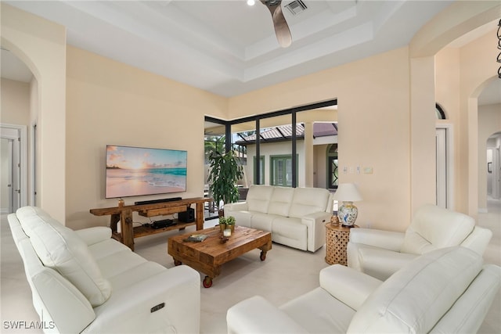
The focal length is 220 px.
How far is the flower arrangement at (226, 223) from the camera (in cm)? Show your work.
Edge pixels: (219, 223), (235, 223)
Physical size: about 22.4 cm
Apparent size = 235 - 219 = 16 px
Distance from the camera = focal length * physical size / apparent size = 220 * 22.4 / 16 = 308.0 cm
